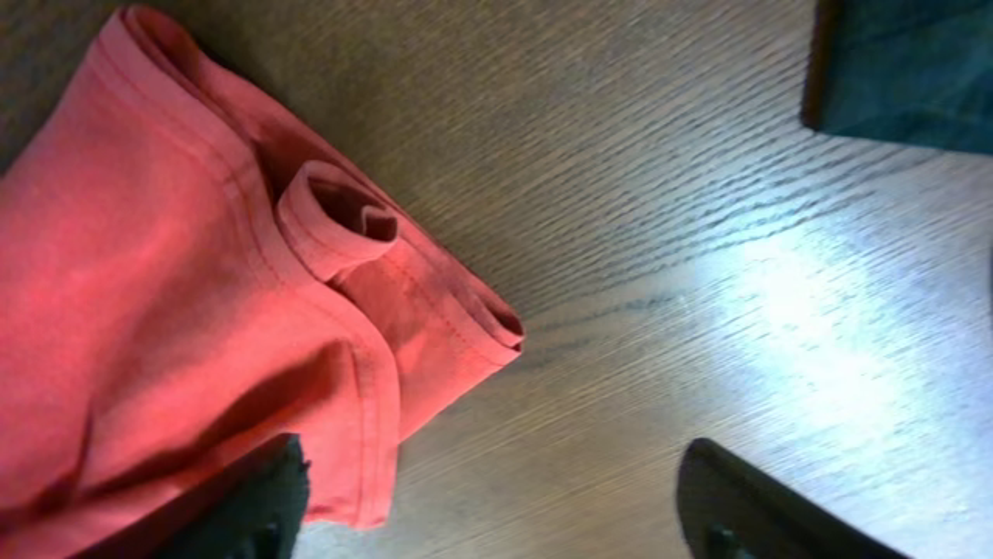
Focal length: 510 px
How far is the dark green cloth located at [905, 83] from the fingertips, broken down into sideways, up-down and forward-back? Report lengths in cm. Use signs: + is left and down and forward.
-12.4, -6.2, 9.0
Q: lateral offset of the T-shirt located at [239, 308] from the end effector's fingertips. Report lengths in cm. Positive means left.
8.3
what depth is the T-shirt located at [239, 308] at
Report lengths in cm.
16.5
